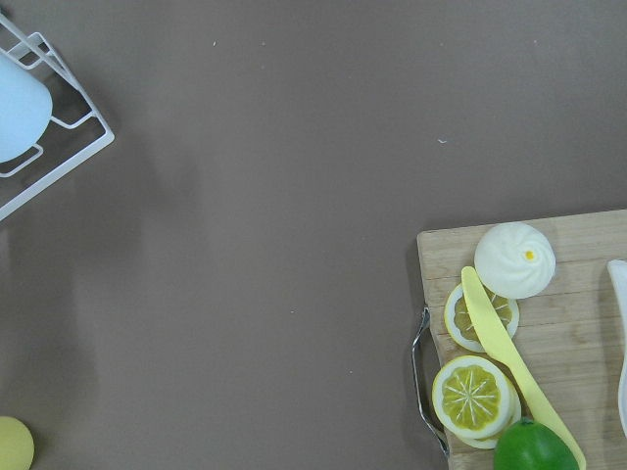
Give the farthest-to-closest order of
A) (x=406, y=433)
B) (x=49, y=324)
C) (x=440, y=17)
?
(x=440, y=17), (x=49, y=324), (x=406, y=433)

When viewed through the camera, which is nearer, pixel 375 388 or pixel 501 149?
pixel 375 388

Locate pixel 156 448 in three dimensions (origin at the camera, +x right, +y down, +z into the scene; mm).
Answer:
(-130, 174, 374)

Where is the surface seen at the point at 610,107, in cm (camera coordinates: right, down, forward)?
(26.6, -11.7, 40.6)

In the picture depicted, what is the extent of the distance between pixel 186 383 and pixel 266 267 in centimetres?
11.7

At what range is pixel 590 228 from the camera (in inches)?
14.73

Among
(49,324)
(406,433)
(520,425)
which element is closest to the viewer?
(520,425)

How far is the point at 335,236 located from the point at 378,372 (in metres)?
0.120

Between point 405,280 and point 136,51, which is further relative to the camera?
point 136,51

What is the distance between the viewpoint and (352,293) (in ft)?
1.276

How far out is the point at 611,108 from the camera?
0.406 m

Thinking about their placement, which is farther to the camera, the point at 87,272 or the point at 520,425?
the point at 87,272

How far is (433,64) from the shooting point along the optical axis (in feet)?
1.379

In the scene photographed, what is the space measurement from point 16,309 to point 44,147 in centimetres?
15.0

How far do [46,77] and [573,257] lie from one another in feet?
1.636

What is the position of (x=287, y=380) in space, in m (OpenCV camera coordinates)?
(-0.022, 0.119, 0.379)

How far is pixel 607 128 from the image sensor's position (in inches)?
15.86

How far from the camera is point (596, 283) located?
36.6 cm

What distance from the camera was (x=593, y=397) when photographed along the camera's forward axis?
0.351 meters

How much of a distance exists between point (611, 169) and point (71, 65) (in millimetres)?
507

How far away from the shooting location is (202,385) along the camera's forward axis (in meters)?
0.381

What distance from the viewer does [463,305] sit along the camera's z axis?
14.28 inches

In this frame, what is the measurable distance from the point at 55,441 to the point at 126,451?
6.2 centimetres
